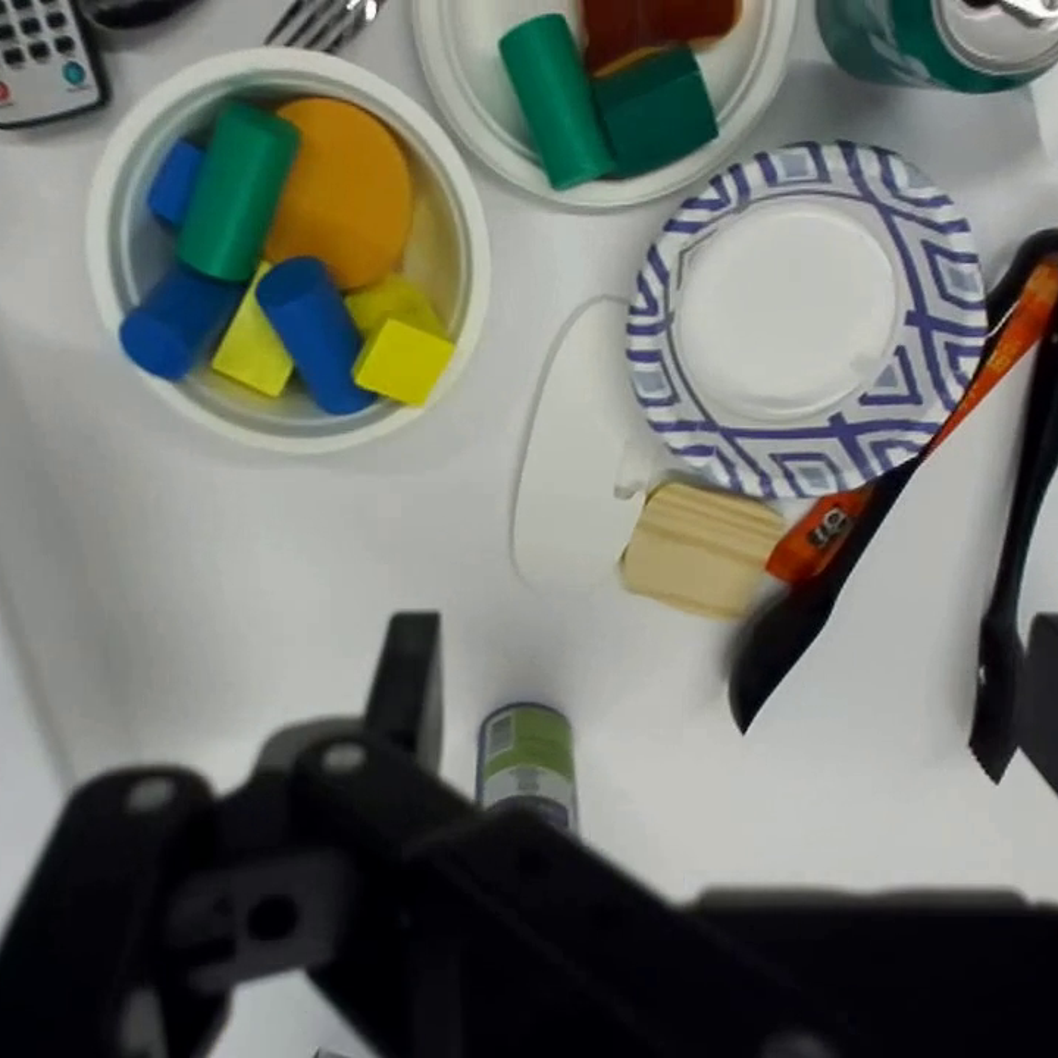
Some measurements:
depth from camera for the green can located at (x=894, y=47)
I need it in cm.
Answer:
36.0 cm
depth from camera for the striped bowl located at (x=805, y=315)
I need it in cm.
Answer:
48.3 cm
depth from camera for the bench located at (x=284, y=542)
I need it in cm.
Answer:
52.9 cm
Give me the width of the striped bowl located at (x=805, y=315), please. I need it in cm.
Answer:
15.1 cm
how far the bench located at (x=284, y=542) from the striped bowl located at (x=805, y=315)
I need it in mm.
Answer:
269 mm
